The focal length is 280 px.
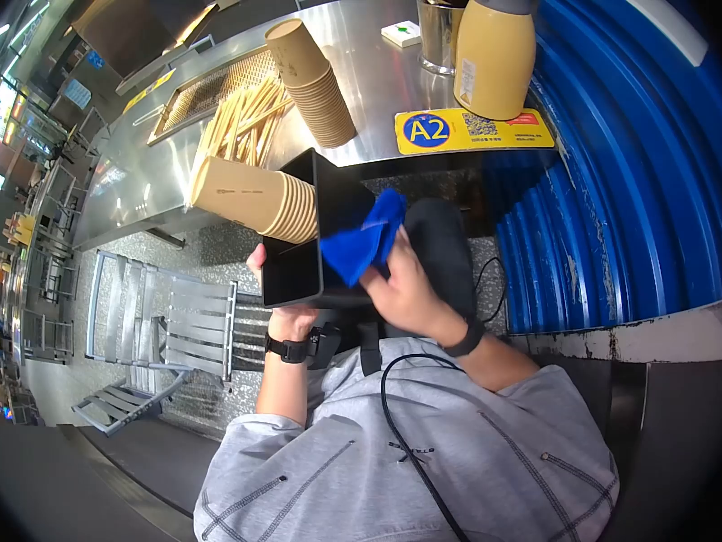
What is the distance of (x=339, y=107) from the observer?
0.385 metres

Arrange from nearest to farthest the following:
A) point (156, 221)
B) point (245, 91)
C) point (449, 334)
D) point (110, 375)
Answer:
1. point (449, 334)
2. point (245, 91)
3. point (156, 221)
4. point (110, 375)

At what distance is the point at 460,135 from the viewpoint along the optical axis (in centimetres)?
41.7

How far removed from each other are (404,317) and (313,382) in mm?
262

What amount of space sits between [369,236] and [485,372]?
24.1 cm

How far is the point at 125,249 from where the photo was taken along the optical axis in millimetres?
1560

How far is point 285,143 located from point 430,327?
81.8 centimetres

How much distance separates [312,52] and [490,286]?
0.996m

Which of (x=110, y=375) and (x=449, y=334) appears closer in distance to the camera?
(x=449, y=334)

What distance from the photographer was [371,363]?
17.63 inches

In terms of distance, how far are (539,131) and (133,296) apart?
3.802 ft

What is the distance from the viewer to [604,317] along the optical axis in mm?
310

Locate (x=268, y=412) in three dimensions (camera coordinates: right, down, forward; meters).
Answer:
(-0.140, 0.221, 0.372)

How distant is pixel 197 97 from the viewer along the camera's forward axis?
0.659 metres

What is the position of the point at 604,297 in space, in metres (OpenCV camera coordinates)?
(0.388, 0.048, 0.310)

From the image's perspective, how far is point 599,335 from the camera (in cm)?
31.2

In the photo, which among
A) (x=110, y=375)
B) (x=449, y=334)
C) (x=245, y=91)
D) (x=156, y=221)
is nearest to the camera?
(x=449, y=334)

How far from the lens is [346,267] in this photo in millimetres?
261

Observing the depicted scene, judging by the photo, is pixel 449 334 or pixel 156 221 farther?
pixel 156 221

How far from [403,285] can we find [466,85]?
0.372 meters

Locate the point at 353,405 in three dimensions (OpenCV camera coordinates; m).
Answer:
(-0.010, 0.197, 0.371)

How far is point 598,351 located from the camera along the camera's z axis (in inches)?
12.38
